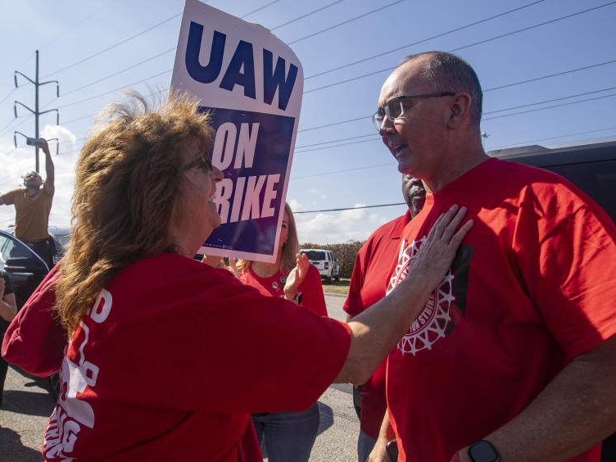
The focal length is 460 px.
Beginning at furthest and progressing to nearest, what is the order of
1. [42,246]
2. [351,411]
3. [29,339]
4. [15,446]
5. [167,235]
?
[42,246]
[351,411]
[15,446]
[29,339]
[167,235]

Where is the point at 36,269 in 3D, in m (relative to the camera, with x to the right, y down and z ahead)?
(-3.18, 0.45, 5.51)

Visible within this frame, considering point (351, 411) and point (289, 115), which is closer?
point (289, 115)

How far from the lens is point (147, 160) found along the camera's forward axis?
127 cm

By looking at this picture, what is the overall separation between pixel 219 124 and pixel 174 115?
2.29 ft

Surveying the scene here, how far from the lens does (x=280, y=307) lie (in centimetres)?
115

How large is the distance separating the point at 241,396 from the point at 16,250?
19.0 feet

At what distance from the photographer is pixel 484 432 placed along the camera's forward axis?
1.27 meters

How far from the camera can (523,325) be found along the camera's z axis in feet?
4.00

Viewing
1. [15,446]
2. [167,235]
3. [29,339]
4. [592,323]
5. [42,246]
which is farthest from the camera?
[42,246]

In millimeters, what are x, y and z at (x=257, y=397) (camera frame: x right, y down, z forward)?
(-122, 406, 1116)

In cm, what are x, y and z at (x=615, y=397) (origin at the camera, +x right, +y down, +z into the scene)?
(68, 37, 99)

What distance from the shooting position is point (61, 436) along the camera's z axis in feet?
4.16

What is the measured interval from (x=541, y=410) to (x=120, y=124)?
4.43 ft

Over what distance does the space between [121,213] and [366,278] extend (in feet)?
3.76

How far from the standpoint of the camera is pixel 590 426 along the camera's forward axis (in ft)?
3.31

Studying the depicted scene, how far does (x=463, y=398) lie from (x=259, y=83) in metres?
1.61

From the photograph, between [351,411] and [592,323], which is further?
[351,411]

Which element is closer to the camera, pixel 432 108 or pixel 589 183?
pixel 432 108

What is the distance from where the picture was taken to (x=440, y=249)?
4.43ft

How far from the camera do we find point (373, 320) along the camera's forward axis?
1.25 metres

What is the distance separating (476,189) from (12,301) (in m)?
4.03

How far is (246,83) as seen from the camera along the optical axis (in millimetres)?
2149
